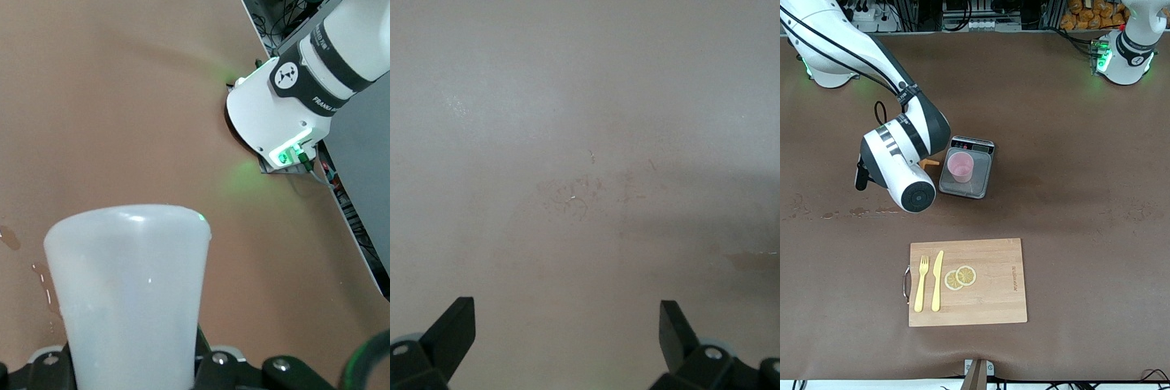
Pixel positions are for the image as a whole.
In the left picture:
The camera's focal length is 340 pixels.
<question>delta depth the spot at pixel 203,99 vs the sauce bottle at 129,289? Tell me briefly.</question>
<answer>Around 46.2 centimeters, I think.</answer>
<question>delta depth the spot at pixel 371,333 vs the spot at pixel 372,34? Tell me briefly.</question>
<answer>Around 14.1 centimeters, I think.</answer>
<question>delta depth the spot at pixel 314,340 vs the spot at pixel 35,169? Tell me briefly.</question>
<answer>Around 14.9 centimeters, I think.</answer>
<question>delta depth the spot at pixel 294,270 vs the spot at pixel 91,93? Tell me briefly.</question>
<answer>Around 9.8 centimeters, I think.</answer>
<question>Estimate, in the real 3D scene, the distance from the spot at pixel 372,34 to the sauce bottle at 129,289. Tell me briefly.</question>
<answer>Around 46.1 centimeters.</answer>
